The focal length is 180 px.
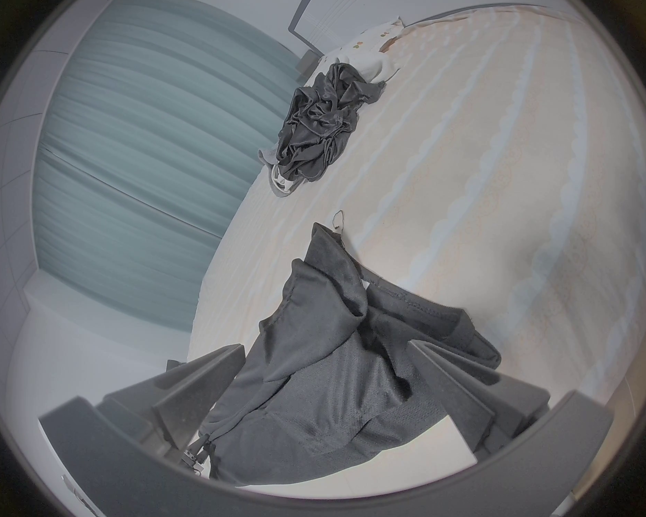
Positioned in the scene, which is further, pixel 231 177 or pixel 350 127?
pixel 231 177

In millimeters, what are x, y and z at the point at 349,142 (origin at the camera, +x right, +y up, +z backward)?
(53, 227, -311)

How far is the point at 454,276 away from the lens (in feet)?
0.37

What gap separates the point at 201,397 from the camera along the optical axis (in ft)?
0.17

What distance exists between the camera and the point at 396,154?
204 millimetres

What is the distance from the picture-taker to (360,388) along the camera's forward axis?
118 millimetres

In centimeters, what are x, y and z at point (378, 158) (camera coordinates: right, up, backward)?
(8.0, 14.3, -23.0)

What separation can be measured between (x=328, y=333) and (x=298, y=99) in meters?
0.49

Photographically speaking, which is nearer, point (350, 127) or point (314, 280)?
point (314, 280)

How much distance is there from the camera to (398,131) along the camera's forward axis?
0.22 metres

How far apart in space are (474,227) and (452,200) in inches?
1.39

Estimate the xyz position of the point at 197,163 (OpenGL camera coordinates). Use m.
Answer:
(-1.038, 0.781, -1.175)

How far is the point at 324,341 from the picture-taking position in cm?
16.1

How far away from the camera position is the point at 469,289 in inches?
3.96

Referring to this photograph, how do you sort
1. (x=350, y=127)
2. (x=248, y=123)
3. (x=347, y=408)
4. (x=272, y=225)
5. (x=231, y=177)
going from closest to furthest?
(x=347, y=408) < (x=350, y=127) < (x=272, y=225) < (x=248, y=123) < (x=231, y=177)

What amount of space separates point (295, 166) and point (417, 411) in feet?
1.29

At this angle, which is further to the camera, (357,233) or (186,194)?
(186,194)

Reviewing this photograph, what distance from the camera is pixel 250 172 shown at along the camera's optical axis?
138.1 centimetres

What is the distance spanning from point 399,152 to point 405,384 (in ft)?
0.82

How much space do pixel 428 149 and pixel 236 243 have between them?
78.2cm

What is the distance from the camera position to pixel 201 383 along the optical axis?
53mm

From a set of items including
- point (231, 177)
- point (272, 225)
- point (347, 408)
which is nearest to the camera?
point (347, 408)

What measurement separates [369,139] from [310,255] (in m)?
0.23
